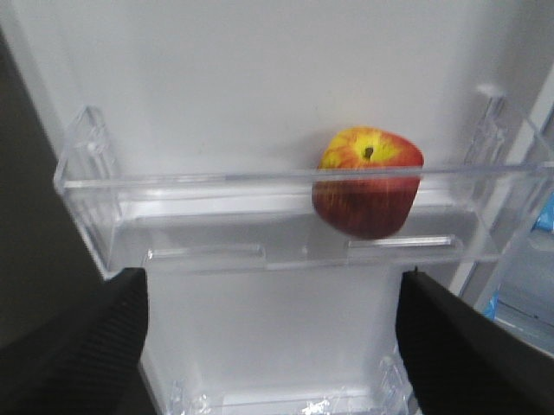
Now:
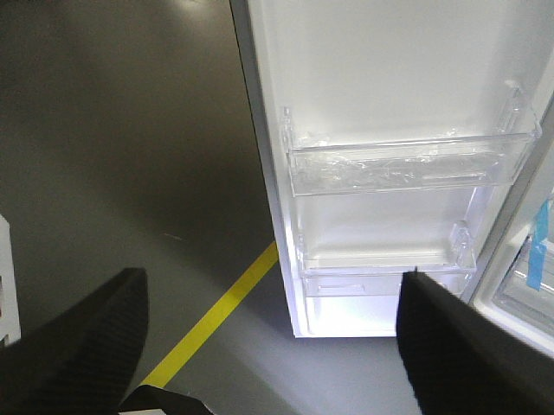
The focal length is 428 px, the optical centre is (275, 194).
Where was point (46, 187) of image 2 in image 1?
out of view
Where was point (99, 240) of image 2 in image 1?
out of view
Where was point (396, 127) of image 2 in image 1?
[285, 387]
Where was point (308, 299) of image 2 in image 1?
out of view
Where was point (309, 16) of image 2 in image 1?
[193, 329]
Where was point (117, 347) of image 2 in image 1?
on the gripper
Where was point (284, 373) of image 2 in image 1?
out of view
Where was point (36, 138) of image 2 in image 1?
out of view
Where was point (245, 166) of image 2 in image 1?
hidden
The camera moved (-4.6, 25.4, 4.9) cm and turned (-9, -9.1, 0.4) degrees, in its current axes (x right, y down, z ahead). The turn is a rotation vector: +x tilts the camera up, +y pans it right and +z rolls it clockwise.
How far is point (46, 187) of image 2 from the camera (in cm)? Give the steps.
In image 1: out of view, so can't triangulate
Estimated depth ~ 167.8 cm
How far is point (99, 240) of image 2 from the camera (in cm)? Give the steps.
In image 1: out of view, so can't triangulate
Estimated depth ~ 144.8 cm
